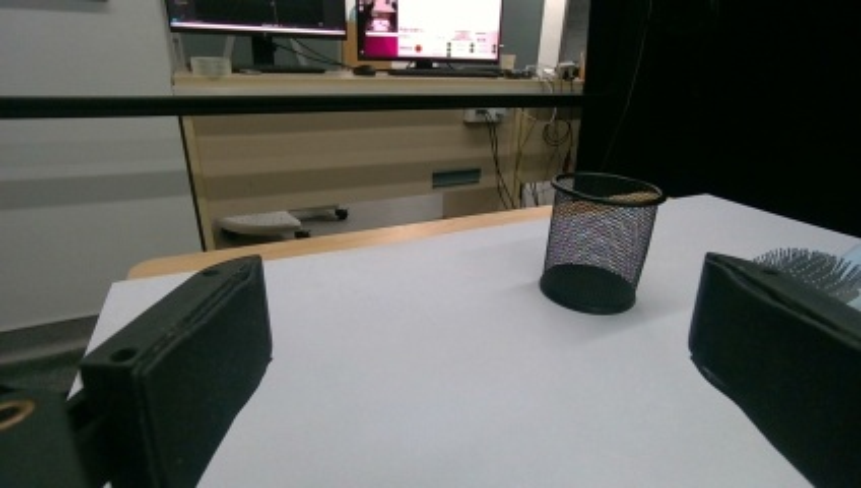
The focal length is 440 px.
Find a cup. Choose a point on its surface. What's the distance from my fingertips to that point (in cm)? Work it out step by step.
Where the fingertips would meet: pixel (468, 273), depth ≈ 11.4 cm
Cup: pixel (606, 204), depth ≈ 32.4 cm
Ahead = object depth − fingertip depth = 32.4 − 11.4 = 21.0 cm
Right of the fingertips ≈ 11.9 cm
Down from the fingertips ≈ -3.7 cm
Straight-line distance = √(ahead² + right² + down²) = √(21.0² + 11.9² + (-3.7)²) = 24.4 cm
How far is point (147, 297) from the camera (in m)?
0.36
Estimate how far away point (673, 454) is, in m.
0.23
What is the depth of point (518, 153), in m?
1.77
